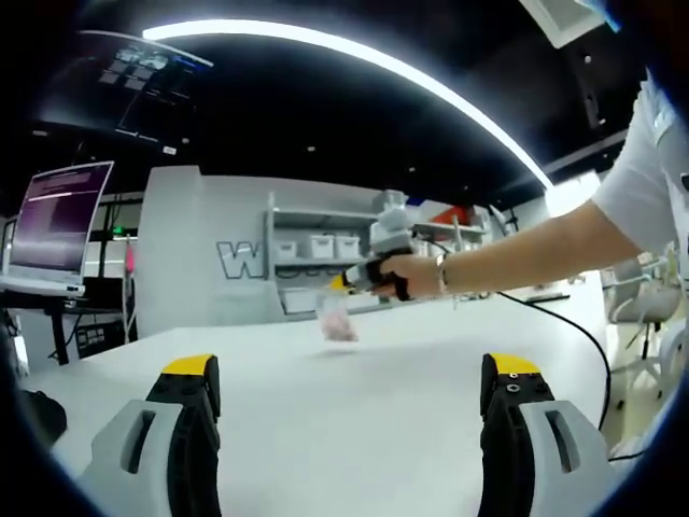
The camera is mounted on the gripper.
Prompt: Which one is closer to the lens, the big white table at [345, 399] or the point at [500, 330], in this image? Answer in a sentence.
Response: I'd say the big white table at [345, 399].

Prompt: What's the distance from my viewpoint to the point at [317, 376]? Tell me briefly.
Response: Estimated at 30.2 cm.

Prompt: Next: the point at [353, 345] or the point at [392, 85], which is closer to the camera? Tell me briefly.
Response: The point at [353, 345], I think.

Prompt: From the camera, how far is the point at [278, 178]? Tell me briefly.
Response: 316.7 cm from the camera.

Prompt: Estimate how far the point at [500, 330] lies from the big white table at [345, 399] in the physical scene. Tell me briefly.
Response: Around 36.2 cm.

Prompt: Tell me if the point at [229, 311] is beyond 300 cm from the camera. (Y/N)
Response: N

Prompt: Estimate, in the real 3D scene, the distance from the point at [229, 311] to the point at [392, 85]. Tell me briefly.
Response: Close to 256.1 cm.

